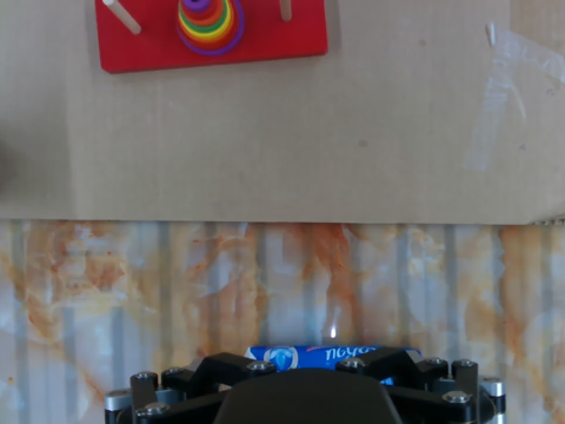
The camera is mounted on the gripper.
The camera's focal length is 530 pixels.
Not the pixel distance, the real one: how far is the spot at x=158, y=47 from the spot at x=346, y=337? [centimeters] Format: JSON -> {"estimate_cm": 27.8}
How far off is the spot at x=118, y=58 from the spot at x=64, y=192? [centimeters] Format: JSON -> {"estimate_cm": 11.6}
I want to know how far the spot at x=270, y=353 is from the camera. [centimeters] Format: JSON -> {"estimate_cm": 43.0}
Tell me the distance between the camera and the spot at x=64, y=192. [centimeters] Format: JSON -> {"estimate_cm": 44.3}
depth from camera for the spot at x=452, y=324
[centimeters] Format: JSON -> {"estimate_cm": 43.7}
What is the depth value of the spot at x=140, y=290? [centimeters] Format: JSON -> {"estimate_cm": 44.8}
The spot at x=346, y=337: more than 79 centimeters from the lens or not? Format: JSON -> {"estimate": false}
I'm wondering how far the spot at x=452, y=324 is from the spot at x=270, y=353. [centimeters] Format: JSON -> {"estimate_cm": 15.4}
